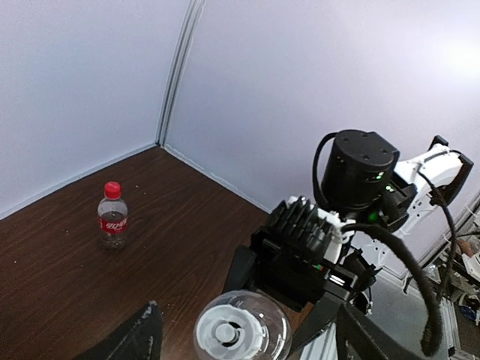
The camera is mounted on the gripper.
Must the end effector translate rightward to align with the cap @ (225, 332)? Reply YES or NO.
NO

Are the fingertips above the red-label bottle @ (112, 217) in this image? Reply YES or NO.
NO.

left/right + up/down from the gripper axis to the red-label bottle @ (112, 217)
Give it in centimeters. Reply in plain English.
It's 25.4 centimetres to the left and 14.0 centimetres down.

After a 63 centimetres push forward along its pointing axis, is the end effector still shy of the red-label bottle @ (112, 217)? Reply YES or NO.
NO

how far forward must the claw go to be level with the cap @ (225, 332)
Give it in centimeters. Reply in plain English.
Approx. 0.6 centimetres.

